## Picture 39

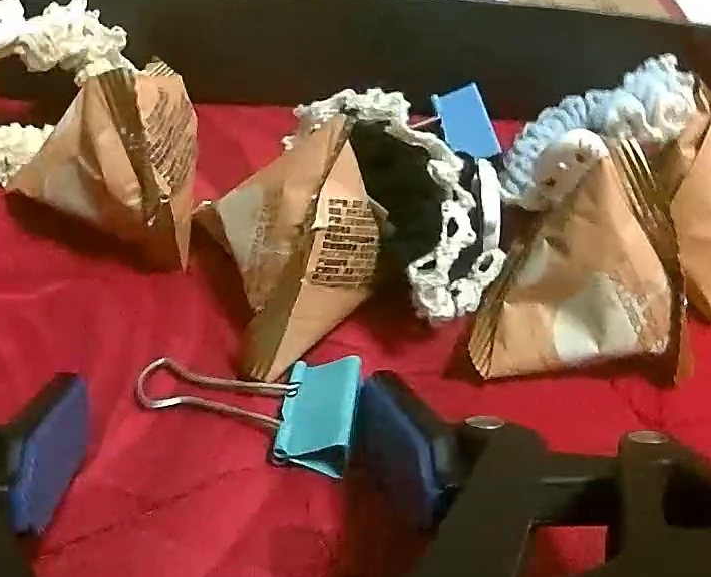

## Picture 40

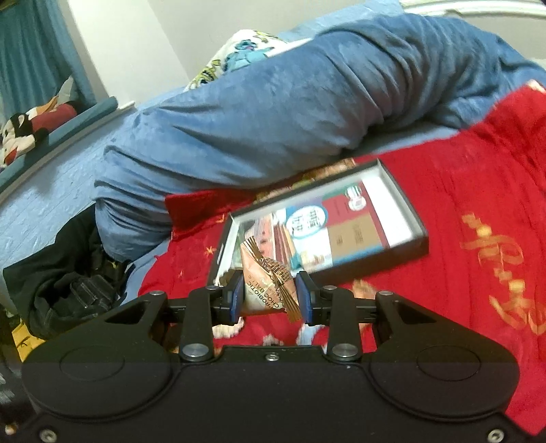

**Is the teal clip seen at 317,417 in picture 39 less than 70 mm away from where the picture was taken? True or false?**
false

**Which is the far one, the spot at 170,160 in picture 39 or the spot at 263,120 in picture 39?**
the spot at 263,120 in picture 39

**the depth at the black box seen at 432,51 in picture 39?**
~218 mm

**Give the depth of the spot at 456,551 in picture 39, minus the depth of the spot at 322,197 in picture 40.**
-393 mm

